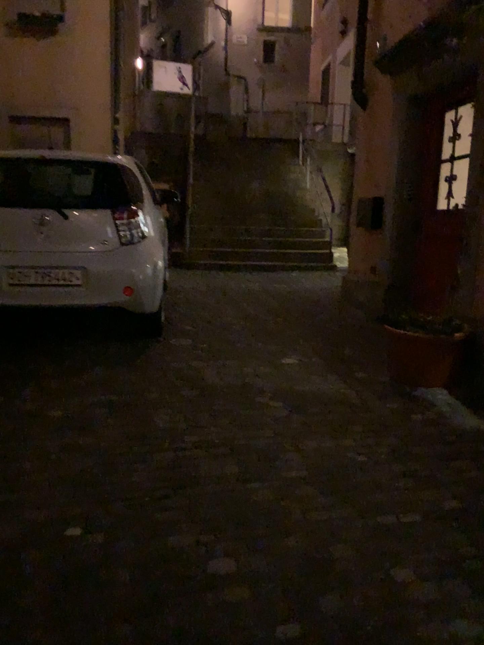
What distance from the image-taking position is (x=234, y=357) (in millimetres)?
3797

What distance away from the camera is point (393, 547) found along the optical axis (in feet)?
6.30

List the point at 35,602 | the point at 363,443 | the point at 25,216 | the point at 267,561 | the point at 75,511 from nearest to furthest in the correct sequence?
the point at 35,602 < the point at 267,561 < the point at 75,511 < the point at 363,443 < the point at 25,216

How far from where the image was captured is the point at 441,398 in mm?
3191

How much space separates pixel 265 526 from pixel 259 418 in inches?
36.3

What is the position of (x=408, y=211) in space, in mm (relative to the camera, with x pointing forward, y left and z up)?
(4621, -1452, 901)

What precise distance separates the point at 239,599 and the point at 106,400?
1655mm

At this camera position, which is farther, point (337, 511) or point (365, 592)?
point (337, 511)

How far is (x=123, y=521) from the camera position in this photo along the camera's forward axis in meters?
2.02

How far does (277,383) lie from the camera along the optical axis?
3.38 metres

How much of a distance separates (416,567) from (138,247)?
2841mm

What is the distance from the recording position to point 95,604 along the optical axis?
5.38 feet

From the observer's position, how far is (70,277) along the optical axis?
151 inches

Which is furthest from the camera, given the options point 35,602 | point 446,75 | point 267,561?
point 446,75

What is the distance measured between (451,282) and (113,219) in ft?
8.19

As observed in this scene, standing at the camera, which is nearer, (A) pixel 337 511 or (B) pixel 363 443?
(A) pixel 337 511

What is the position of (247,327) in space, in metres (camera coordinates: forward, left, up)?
(4.51, -0.05, -0.10)

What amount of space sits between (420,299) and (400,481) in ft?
5.67

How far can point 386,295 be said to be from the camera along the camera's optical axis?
4.90 meters

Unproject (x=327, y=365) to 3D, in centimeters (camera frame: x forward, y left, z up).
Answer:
(371, -60, -35)

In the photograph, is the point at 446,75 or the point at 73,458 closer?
the point at 73,458

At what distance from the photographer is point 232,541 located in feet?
6.33

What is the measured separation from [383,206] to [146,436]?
130 inches
